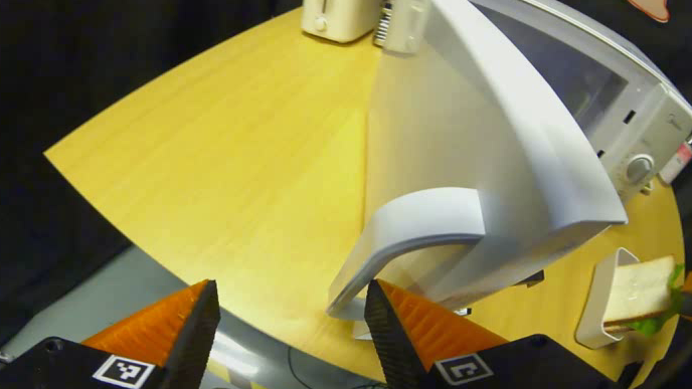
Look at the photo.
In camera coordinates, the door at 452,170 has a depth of 0.150 metres.
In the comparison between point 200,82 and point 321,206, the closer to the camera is point 321,206.
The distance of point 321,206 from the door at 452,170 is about 0.208 metres.
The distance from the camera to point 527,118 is 0.095 metres.
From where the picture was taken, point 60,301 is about 0.725 metres away.
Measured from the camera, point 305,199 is 0.343 metres away.
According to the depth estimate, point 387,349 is 0.110 metres from the camera.
